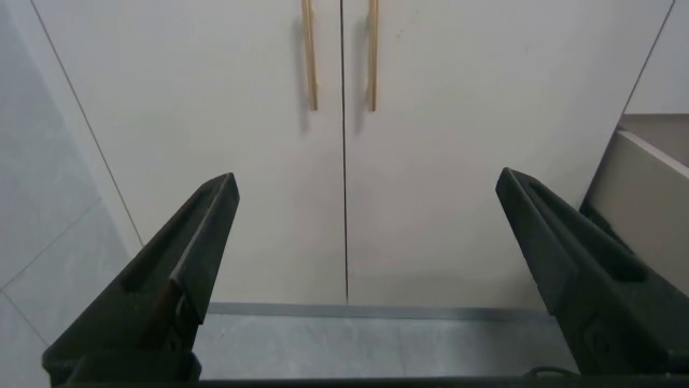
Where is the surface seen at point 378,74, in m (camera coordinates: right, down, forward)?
(0.044, -0.160, 0.456)

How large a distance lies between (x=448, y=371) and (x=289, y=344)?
0.34 meters

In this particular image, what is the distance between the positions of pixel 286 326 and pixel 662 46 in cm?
80.6

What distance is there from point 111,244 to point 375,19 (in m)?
0.56

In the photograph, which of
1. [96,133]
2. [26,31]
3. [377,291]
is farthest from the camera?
[377,291]

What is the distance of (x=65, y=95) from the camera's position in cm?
49.2

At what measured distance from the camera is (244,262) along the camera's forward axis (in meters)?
0.66

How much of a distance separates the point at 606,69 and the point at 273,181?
0.48 m

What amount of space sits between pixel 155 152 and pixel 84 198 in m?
0.14

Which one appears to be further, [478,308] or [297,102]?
[478,308]

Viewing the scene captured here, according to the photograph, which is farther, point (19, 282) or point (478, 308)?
point (478, 308)

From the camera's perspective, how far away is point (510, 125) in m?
0.49

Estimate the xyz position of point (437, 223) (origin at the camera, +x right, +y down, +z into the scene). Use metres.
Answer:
(0.158, 0.043, 0.594)

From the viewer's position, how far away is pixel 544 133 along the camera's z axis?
1.620 feet

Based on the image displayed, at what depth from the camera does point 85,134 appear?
0.53 m

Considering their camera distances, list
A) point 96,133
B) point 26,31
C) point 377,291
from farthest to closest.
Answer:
point 377,291 → point 96,133 → point 26,31

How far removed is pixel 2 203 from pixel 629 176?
830mm

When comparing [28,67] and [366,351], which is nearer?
[28,67]

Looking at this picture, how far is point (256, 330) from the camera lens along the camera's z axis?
2.636ft

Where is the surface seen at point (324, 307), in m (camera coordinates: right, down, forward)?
(-0.044, 0.248, 0.797)

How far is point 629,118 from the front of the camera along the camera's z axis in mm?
491

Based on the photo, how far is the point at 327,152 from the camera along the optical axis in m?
0.53

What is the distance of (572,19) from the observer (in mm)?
410
